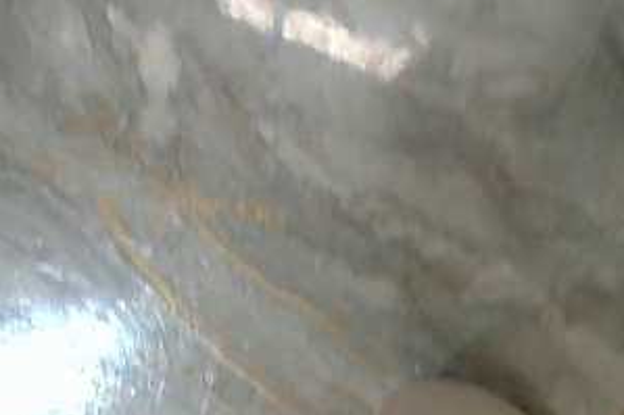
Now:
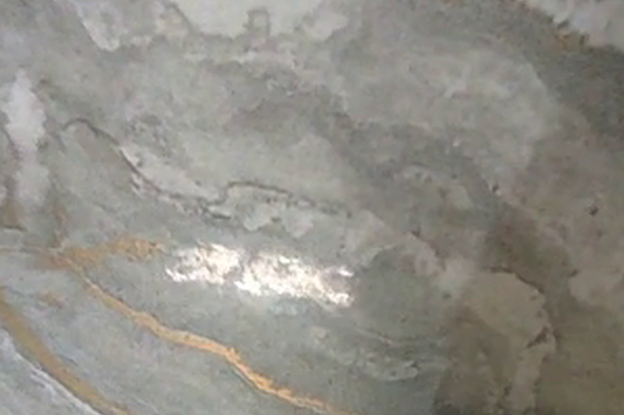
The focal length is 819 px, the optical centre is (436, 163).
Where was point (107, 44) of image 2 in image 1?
[261, 24]
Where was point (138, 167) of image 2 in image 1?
[272, 147]
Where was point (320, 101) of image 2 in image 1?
[485, 152]
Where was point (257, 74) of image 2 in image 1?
[422, 105]
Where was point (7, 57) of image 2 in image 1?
[148, 2]
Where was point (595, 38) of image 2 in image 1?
out of view
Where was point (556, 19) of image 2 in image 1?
out of view
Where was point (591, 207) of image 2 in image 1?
out of view
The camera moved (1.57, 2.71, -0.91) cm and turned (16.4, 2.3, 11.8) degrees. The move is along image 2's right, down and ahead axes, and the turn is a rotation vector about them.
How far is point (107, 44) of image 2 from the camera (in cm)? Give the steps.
Same point in image 1: (261, 24)
Lens distortion: small
Without the rotation = (261, 24) rotated by (-16.4, -2.3, -11.8) degrees = (226, 301)
Parallax in y = 301 - 44 = 257 px
Pixels from centre = 301 - 163 = 138 px
Depth = (focal length * move down - pixels from centre * move ahead) / parallax = (819 * 2.71 - 138 * (-0.91)) / 257 = (2219.49 - (-125.58)) / 257 = 2345.07 / 257 = 9.1 cm
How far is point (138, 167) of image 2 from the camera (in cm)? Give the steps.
Same point in image 1: (272, 147)
Lens distortion: small
Without the rotation = (272, 147) rotated by (-16.4, -2.3, -11.8) degrees = (255, 426)
Parallax in y = 426 - 167 = 259 px
Pixels from centre = 426 - 163 = 263 px
Depth = (focal length * move down - pixels from centre * move ahead) / parallax = (819 * 2.71 - 263 * (-0.91)) / 259 = (2219.49 - (-239.33)) / 259 = 2458.82 / 259 = 9.5 cm
